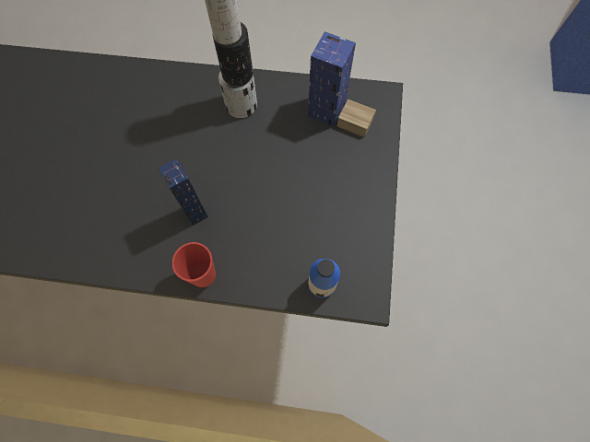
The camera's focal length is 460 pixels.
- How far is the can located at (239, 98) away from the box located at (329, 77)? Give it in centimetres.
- 20.4 centimeters.
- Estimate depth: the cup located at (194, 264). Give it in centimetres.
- 91.8 centimeters.
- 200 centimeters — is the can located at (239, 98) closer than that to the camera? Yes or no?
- Yes.
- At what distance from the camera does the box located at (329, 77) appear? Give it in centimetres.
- 89.4 centimeters.
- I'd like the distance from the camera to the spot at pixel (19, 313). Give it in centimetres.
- 177.2 centimeters.
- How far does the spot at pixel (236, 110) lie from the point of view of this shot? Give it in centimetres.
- 101.7 centimeters.
